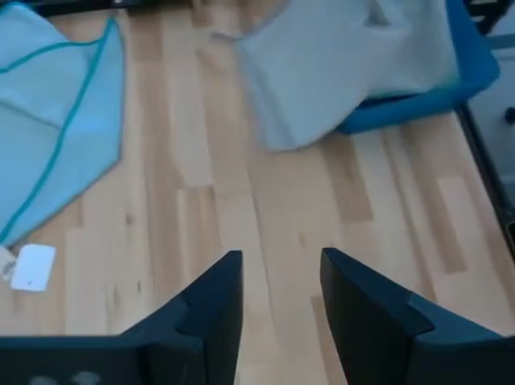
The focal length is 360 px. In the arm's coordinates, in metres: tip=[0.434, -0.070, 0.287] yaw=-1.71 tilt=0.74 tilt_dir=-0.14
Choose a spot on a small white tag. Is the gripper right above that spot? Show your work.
Small white tag: pixel (35, 259)
Spot straight below the gripper: (259, 326)
Gap right in the image ≈ -0.248 m
Gap up in the image ≈ 0.070 m
Image right, in the arm's axes = (cos(yaw), sin(yaw)) = (cos(-1.71), sin(-1.71)) = (-0.139, -0.990)
Image up, in the arm's axes = (-sin(yaw), cos(yaw)) = (0.990, -0.139)
Move = gap right * image right + gap up * image up = -0.248 * (-0.139, -0.990) + 0.070 * (0.990, -0.139) = (0.104, 0.236) m
New position = tip + move = (0.434, -0.070) + (0.104, 0.236) = (0.538, 0.166) m
Distance to move = sqrt(0.104^2 + 0.236^2) = 0.258 m
Lined up (within 0.02 m)? 0.258 >= 0.02, so no
